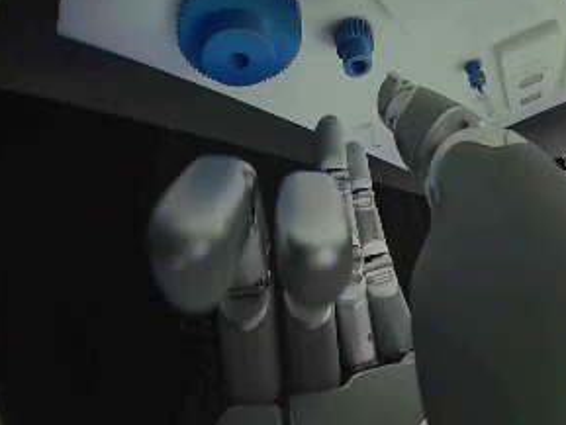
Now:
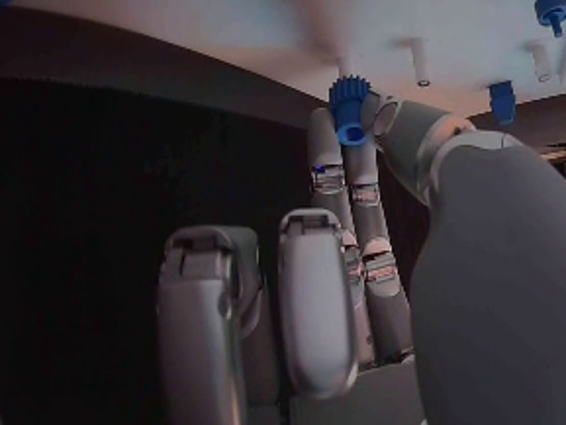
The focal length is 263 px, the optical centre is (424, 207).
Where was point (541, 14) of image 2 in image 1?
[470, 83]
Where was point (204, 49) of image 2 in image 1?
[297, 120]
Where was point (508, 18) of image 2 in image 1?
[459, 86]
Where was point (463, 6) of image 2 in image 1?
[432, 87]
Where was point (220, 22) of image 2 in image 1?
[310, 107]
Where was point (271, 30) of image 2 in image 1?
[335, 110]
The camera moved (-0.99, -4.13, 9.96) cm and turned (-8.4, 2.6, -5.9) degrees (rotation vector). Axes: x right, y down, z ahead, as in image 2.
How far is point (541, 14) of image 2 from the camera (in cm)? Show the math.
In image 1: (470, 83)
Lens distortion: too large to triangulate
Depth ≈ 9.1 cm
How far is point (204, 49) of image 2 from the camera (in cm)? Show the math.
In image 1: (297, 120)
Lens distortion: too large to triangulate
Depth ≈ 8.5 cm
